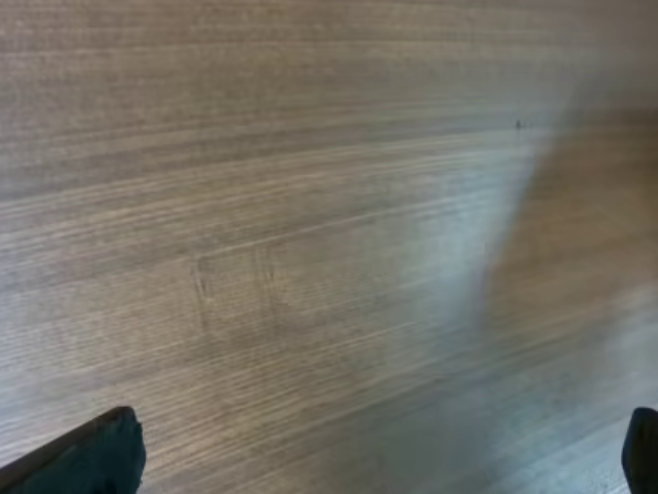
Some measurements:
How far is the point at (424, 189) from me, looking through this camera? approx. 12.6 inches
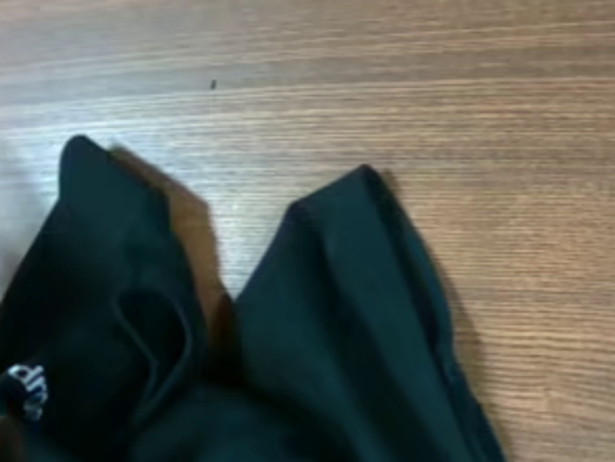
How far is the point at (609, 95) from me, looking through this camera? approx. 11.0 inches
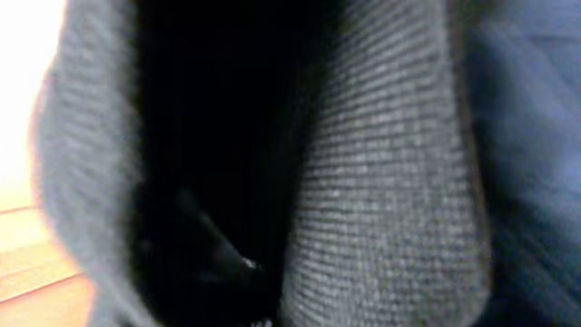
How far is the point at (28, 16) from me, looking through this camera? approx. 9.3 inches
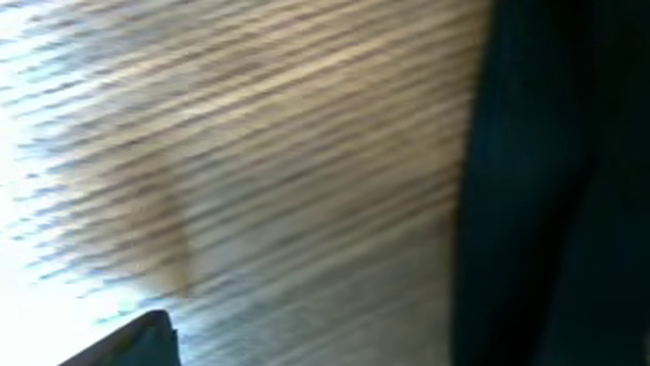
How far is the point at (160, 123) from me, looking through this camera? approx. 4.0 inches
